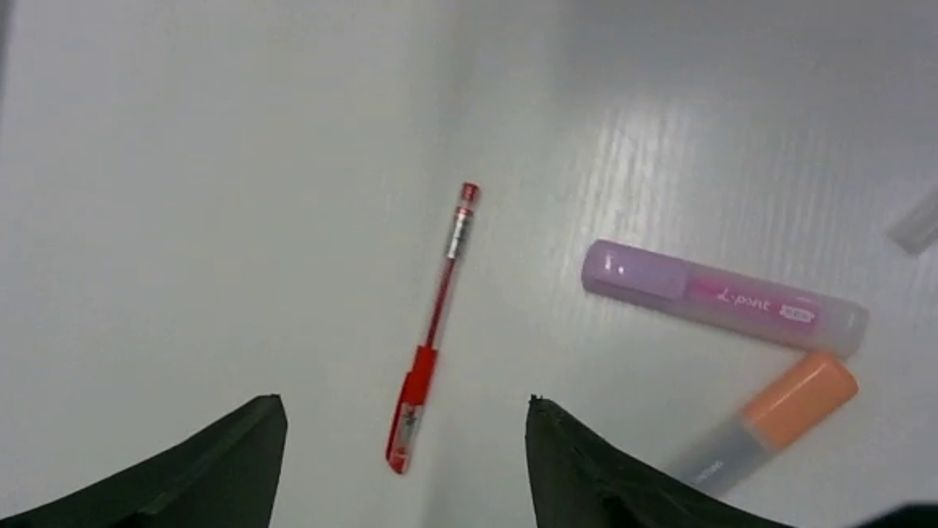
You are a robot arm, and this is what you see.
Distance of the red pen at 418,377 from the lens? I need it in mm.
321 millimeters
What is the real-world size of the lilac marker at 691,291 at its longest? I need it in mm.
117 millimeters
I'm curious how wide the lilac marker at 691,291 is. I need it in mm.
23 millimeters
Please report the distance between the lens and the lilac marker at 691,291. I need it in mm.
275 millimeters
